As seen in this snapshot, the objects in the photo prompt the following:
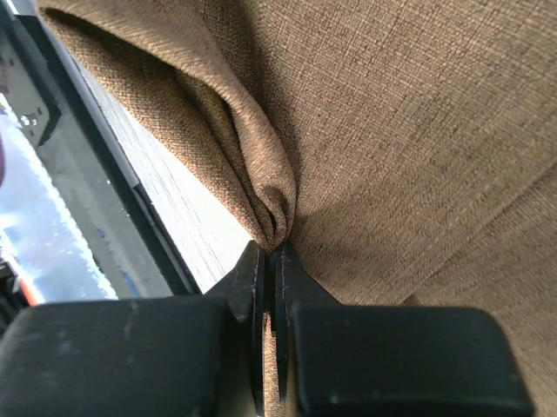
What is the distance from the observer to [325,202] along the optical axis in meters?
0.130

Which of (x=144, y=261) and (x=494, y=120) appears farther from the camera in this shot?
(x=144, y=261)

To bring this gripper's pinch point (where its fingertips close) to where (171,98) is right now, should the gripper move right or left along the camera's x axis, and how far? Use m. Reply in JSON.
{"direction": "left", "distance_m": 0.035}

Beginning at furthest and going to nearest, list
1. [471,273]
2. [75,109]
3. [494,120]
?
[75,109]
[471,273]
[494,120]

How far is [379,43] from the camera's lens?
101mm

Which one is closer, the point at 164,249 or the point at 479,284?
the point at 479,284

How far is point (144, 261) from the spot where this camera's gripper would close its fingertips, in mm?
161

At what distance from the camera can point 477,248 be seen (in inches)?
4.22

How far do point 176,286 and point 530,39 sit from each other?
0.830ft

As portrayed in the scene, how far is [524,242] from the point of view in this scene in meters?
0.099

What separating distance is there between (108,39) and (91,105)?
0.154 metres

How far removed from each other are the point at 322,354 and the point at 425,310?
1.1cm

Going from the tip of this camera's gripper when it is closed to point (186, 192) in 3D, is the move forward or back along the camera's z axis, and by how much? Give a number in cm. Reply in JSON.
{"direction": "forward", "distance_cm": 4.8}

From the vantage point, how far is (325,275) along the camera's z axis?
0.146 m

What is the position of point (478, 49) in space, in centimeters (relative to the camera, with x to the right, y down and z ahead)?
(5.2, -4.1, 8.8)

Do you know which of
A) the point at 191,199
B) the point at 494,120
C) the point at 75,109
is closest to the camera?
the point at 494,120

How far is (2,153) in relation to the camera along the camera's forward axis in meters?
0.388

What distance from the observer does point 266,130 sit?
4.75 inches

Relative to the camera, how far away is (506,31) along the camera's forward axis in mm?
84

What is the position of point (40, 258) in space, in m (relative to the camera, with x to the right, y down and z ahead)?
(-0.332, 0.070, 0.468)

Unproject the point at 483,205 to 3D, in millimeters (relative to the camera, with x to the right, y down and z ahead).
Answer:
(61, -1, 101)

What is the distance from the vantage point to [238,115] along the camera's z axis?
12.3 centimetres

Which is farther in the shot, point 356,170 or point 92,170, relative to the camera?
point 92,170

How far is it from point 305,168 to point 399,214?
0.038 metres

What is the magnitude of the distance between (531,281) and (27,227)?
53.6 centimetres

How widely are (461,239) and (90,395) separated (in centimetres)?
10.9

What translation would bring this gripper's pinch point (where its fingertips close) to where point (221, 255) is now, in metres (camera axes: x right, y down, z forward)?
(-0.032, 0.010, 0.052)
